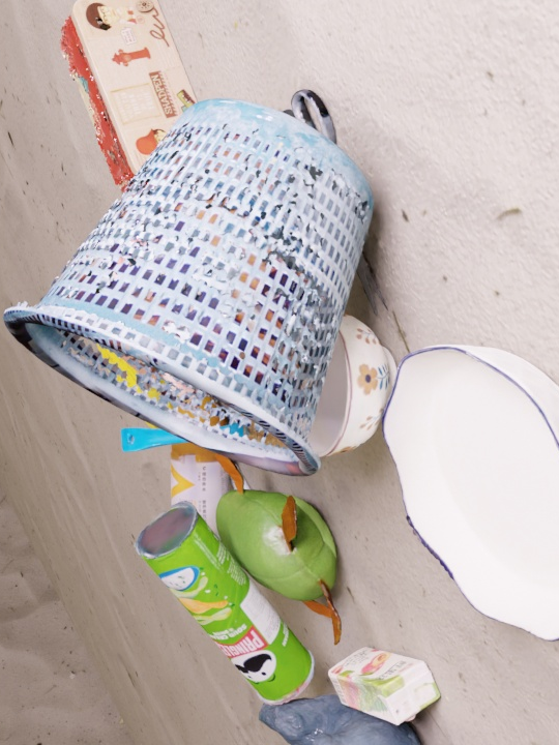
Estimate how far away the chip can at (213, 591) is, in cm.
94.8
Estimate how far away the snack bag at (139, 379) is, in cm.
119.2
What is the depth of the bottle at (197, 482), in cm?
109.2
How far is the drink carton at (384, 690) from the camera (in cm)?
91.3
